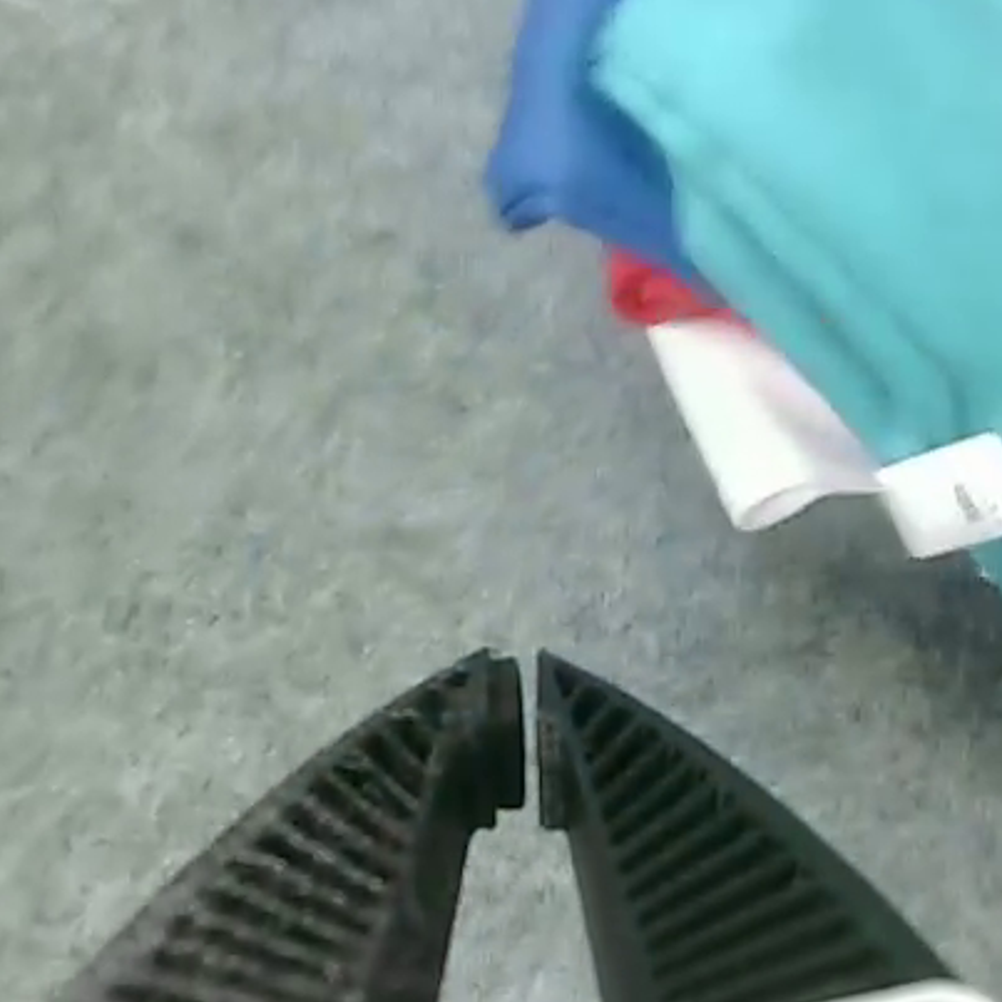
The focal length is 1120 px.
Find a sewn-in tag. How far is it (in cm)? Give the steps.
Position in the image: (963, 496)
Endpoints: (945, 448), (978, 542)
Size in pixels = √((978 - 945)² + (542 - 448)²) = 100 px
True size ≈ 1.4 cm
Depth = focal length × true size / size in pixels = 1120 × 1.4 / 100 = 15.7 cm
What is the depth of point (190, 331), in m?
0.196
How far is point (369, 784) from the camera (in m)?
0.107
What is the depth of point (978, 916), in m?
0.202
